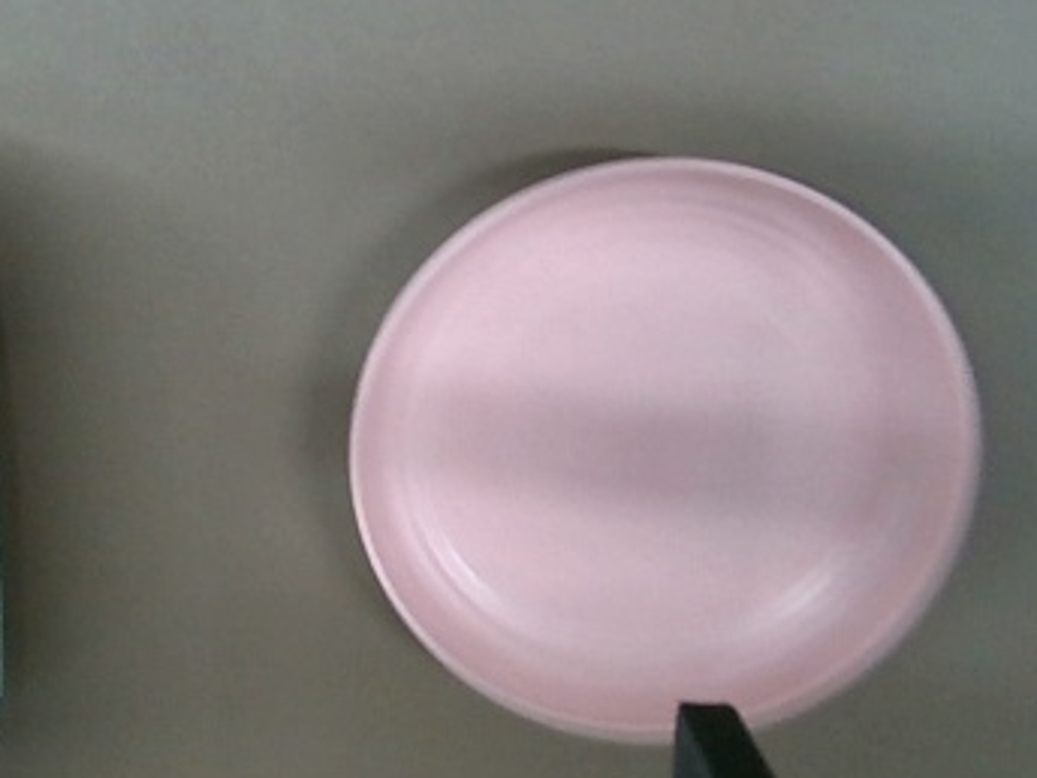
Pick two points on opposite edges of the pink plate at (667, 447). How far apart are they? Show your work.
Real size ~ 20.4 cm
Edge pixels: (357, 500), (975, 394)
Size in pixels = sqrt((975 - 357)**2 + (500 - 394)**2) = 627 px
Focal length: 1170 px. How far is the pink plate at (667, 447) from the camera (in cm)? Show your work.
Distance from the camera = focal length * real size / size in pixels = 1170 * 20.4 / 627 = 38.1 cm
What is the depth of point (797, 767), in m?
0.43
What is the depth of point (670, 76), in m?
0.37
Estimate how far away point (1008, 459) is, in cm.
39.4
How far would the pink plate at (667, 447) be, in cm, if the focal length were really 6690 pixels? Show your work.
Distance from the camera = focal length * real size / size in pixels = 6690 * 20.4 / 627 = 217.7 cm
